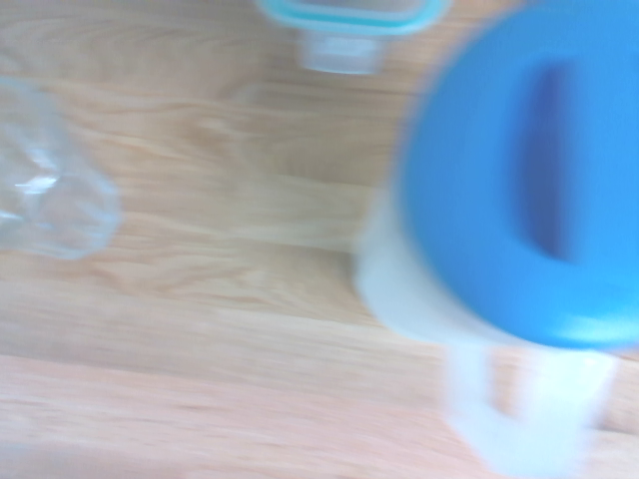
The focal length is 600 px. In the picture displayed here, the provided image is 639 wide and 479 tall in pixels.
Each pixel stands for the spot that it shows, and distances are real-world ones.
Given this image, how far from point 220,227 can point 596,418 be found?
29.5 cm

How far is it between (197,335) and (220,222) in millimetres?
82

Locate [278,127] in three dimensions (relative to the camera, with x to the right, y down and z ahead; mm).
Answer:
(-32, -79, 447)

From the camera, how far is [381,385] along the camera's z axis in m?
0.421

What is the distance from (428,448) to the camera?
16.37 inches

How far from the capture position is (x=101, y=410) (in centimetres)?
41.2

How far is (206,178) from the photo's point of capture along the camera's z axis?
1.441 ft

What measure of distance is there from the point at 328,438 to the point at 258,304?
0.338ft

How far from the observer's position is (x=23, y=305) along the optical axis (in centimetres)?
42.1

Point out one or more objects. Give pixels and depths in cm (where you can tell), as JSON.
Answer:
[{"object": "tumbler", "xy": [50, 191], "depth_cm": 43.3}, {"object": "blurred blue lid", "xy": [519, 180]}]

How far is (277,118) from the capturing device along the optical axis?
1.470 feet

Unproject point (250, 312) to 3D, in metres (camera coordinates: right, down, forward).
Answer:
(-0.050, 0.056, 0.425)

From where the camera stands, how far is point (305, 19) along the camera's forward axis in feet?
1.290

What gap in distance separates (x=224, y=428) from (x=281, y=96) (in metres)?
0.241

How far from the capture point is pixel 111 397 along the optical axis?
413 millimetres
